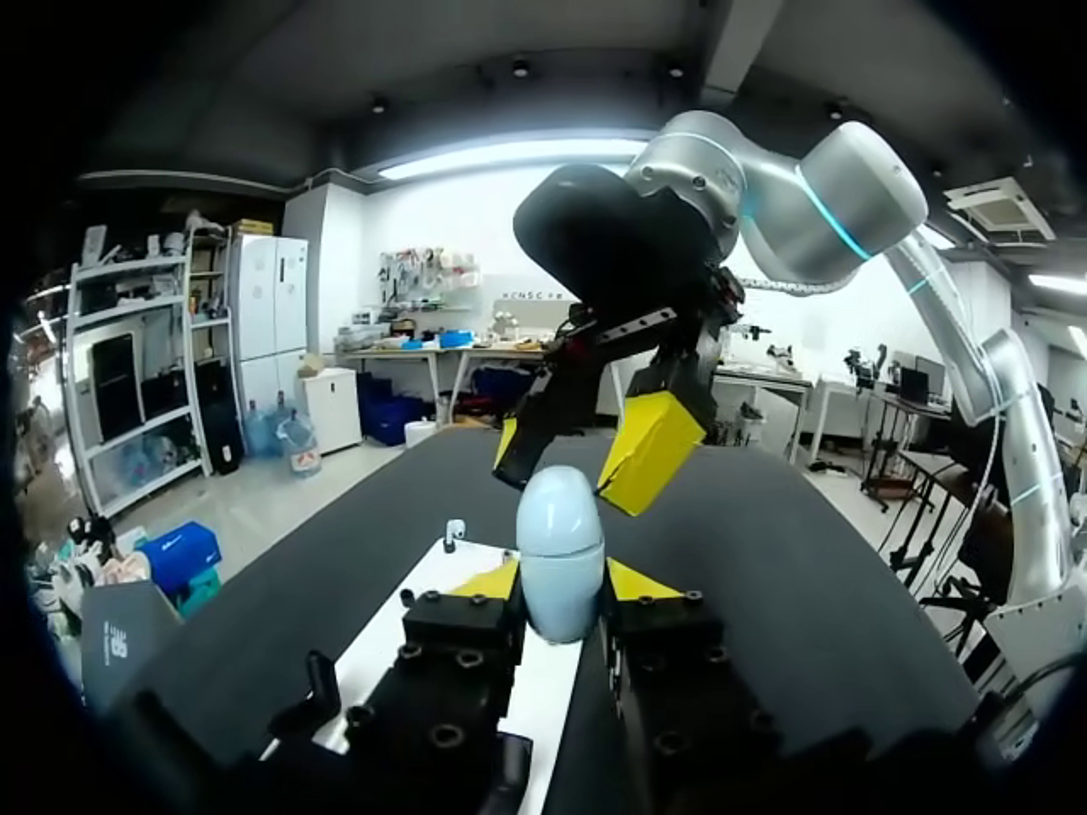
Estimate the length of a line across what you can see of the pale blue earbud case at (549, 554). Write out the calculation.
Physical size: about 2.2 cm
Edge pixels: (519, 557), (604, 551)
Size in pixels = sqrt((604 - 519)^2 + (557 - 551)^2) = 85 px
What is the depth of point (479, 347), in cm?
270.3
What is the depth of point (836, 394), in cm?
281.8
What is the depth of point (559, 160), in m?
2.615
